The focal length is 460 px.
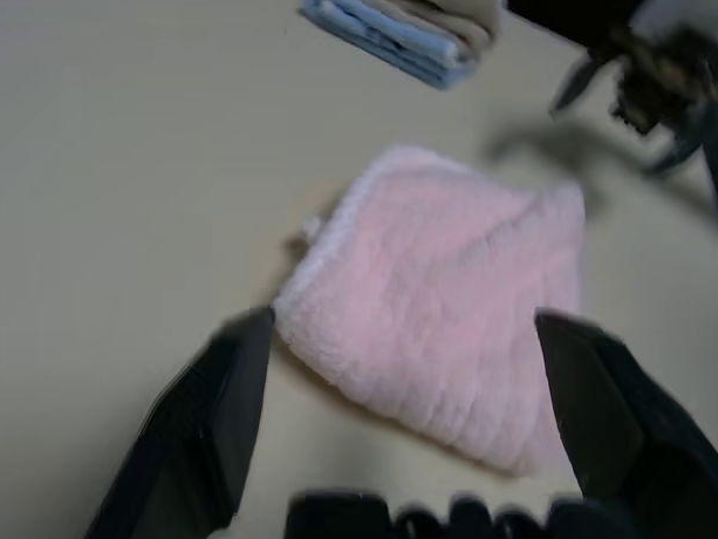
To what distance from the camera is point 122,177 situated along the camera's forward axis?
9.72 inches

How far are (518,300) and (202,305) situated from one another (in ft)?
0.513

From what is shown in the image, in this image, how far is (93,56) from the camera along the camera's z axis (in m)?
0.311

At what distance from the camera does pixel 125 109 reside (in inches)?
11.21

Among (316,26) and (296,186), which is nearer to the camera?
(296,186)

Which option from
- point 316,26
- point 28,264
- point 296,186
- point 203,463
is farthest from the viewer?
point 316,26

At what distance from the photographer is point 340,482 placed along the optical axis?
175 millimetres

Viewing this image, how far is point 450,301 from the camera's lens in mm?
220

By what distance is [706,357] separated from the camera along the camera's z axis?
11.48 inches

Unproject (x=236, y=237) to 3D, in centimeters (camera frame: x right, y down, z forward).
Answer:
(-6.4, -1.7, 24.2)

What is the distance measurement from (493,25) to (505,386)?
0.350 metres

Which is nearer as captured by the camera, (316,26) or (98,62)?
(98,62)

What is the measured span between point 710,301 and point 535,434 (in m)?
0.226

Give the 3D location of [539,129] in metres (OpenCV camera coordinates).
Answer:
(0.175, -0.136, 0.444)

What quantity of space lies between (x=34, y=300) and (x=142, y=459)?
0.149 metres

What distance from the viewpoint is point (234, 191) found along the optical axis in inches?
10.39

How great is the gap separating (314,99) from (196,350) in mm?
237

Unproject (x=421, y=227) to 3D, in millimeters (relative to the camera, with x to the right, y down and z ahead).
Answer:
(33, -22, 241)

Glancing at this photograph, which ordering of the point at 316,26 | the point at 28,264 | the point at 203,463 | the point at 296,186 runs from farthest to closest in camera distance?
the point at 316,26
the point at 296,186
the point at 28,264
the point at 203,463

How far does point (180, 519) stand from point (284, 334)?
0.119 m

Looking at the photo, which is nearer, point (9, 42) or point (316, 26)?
point (9, 42)

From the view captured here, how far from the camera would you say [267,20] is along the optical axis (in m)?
0.428

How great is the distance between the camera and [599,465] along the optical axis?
0.084 meters
